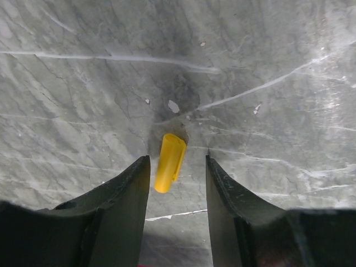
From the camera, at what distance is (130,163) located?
0.537ft

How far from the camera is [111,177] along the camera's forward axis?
17.2 cm

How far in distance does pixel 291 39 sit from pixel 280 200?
10.5 centimetres

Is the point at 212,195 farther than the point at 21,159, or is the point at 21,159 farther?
the point at 21,159

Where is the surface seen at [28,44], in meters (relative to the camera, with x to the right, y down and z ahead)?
(-0.081, -0.048, 0.132)

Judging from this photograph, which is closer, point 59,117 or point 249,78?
point 249,78

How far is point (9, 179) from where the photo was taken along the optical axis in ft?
0.62

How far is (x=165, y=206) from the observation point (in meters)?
0.18

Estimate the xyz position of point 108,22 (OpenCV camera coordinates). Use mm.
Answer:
(-35, -55, 120)

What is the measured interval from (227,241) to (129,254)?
4.8cm

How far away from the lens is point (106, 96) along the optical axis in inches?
5.56

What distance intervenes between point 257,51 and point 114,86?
7.9 cm

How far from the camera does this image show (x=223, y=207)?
7.5 centimetres

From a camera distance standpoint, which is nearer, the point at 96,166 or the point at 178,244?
the point at 96,166

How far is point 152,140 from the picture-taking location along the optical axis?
152mm

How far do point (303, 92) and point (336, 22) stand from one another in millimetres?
35

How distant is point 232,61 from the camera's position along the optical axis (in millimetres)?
121
